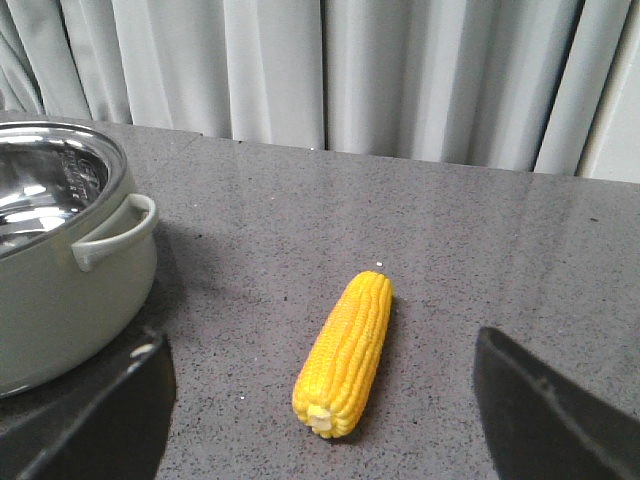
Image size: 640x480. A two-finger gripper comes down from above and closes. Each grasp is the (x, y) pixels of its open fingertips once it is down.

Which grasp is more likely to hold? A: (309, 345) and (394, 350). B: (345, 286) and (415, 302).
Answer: A

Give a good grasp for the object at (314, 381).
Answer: [[313, 338], [394, 359]]

